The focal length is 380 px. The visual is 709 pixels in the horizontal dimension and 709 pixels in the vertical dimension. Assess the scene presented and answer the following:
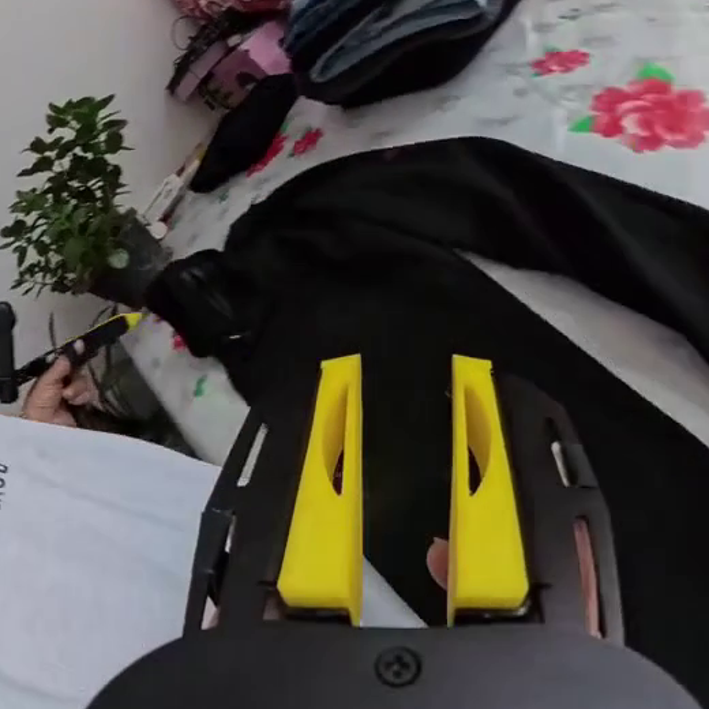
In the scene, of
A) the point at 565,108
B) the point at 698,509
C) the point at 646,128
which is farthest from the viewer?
the point at 565,108

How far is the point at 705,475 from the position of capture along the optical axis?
17.0 centimetres

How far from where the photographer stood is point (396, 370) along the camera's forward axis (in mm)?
353

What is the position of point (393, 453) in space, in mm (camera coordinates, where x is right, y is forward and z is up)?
(33, 313, -83)

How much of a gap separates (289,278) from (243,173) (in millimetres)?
514

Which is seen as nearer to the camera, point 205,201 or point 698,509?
point 698,509

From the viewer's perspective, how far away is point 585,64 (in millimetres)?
358

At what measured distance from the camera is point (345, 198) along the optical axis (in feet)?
1.454

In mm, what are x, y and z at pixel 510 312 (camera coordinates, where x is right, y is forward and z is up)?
(132, 305, 36)

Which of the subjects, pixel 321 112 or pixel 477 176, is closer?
pixel 477 176

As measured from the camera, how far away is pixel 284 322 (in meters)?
0.479

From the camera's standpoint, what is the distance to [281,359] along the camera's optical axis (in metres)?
0.456

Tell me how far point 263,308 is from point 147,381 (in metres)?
0.363

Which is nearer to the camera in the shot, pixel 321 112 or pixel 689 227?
pixel 689 227

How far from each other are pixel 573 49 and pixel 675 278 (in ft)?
1.383

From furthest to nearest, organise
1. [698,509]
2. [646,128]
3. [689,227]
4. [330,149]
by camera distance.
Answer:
[330,149] → [646,128] → [689,227] → [698,509]

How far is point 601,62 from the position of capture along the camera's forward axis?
34.4cm

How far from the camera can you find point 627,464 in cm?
20.5

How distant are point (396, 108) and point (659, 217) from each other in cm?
48.1

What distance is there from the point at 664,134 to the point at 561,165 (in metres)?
0.139

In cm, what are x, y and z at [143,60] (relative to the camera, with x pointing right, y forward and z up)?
(-69.0, 91.4, 94.4)

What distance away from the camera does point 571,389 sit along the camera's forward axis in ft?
0.823

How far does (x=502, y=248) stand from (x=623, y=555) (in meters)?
0.268
